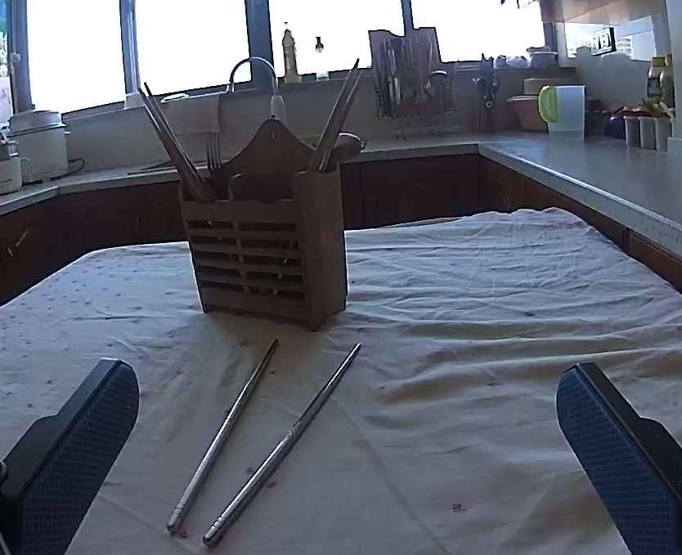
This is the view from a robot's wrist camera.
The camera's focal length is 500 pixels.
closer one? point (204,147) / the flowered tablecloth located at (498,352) The flowered tablecloth located at (498,352) is closer to the camera.
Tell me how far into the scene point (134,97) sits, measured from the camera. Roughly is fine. Around 203 cm.
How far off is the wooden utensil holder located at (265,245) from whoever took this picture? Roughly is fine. About 44 cm.
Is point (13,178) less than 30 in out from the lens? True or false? False.
